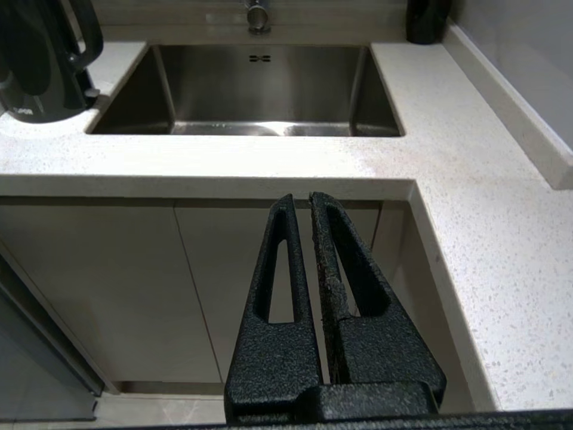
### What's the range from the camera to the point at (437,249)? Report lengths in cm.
Roughly 43.7 cm from the viewpoint.

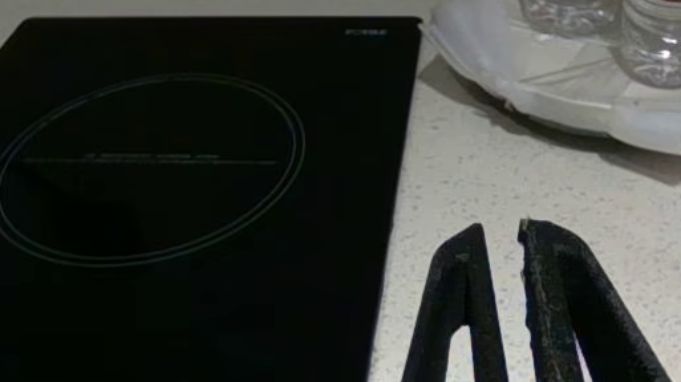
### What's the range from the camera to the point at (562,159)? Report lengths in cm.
Roughly 51.1 cm from the viewpoint.

